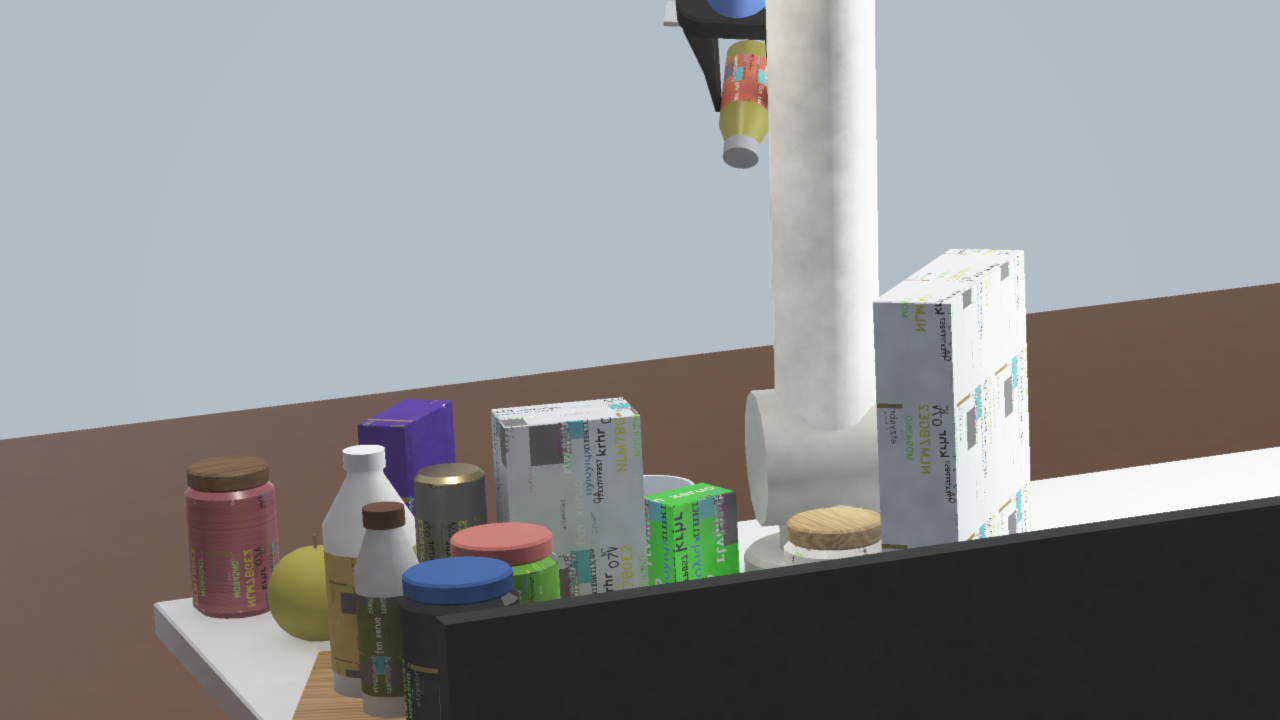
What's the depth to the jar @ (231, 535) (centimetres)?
about 291 cm
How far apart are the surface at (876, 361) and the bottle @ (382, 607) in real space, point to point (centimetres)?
about 39 cm
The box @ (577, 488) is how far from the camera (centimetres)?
about 277 cm
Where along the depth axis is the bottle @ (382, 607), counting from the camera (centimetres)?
about 264 cm
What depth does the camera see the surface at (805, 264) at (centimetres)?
about 282 cm
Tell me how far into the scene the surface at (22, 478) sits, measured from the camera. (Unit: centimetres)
about 685 cm
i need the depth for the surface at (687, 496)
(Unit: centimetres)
about 288 cm
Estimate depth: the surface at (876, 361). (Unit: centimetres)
about 256 cm
